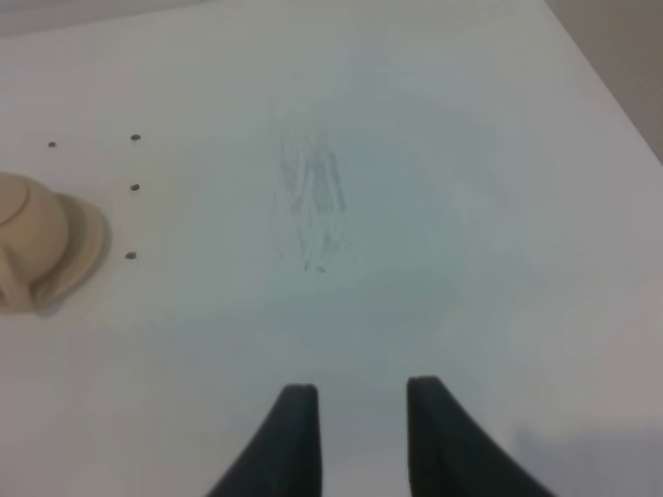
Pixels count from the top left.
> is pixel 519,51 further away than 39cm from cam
yes
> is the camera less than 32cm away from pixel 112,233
no
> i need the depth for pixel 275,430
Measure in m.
0.097m
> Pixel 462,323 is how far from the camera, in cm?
41.8cm
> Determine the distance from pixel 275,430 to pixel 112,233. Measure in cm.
42.5cm
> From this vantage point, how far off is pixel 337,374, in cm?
40.2cm
